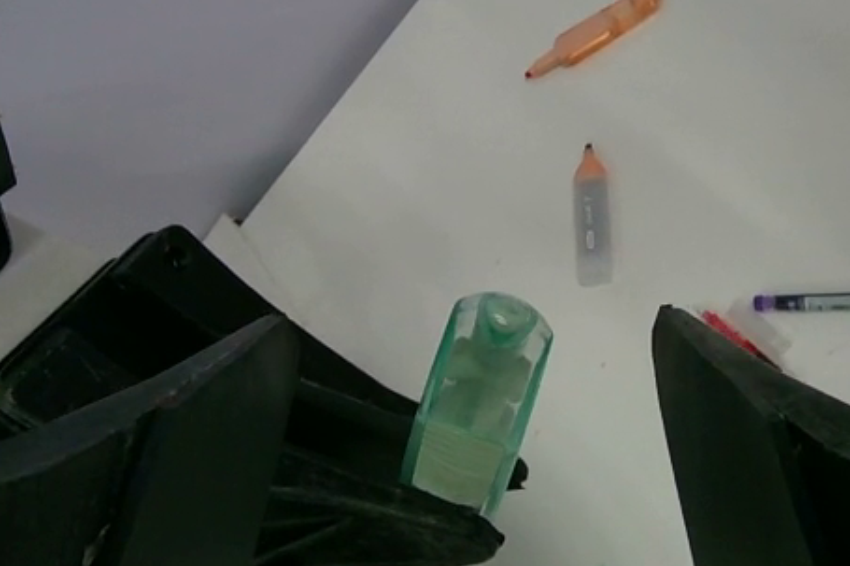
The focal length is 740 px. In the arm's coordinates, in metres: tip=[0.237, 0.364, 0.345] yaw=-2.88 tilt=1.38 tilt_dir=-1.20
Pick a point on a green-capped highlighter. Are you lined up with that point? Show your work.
Green-capped highlighter: at (488, 367)
Spot straight below the gripper: (488, 337)
Offset right in the image ≈ -0.005 m
Offset up in the image ≈ -0.004 m
Image right, in the arm's axes = (cos(yaw), sin(yaw)) = (cos(-2.88), sin(-2.88)) = (-0.966, -0.259)
Image up, in the arm's axes = (-sin(yaw), cos(yaw)) = (0.259, -0.966)
Move = offset right × image right + offset up × image up = -0.005 × (-0.966, -0.259) + (-0.004) × (0.259, -0.966) = (0.004, 0.005) m
Goal = tip + move = (0.237, 0.364) + (0.004, 0.005) = (0.241, 0.369) m
Distance to move = √(0.004² + 0.005²) = 0.006 m
Lined up (within 0.02 m)? 0.006 < 0.02, so yes
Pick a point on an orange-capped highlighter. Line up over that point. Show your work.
Orange-capped highlighter: at (634, 8)
Spot straight below the gripper: (488, 337)
Offset right in the image ≈ -0.043 m, ignoring height (the point only appears right of the landing spot because of the viewpoint)
Offset up in the image ≈ 0.344 m
Image right, in the arm's axes = (cos(yaw), sin(yaw)) = (cos(-2.88), sin(-2.88)) = (-0.966, -0.259)
Image up, in the arm's axes = (-sin(yaw), cos(yaw)) = (0.259, -0.966)
Move = offset right × image right + offset up × image up = -0.043 × (-0.966, -0.259) + 0.344 × (0.259, -0.966) = (0.131, -0.321) m
Goal = tip + move = (0.237, 0.364) + (0.131, -0.321) = (0.368, 0.043) m
Distance to move = √(0.131² + (-0.321)²) = 0.347 m
Lined up before the move (within 0.02 m)? 0.347 ≥ 0.02, so no
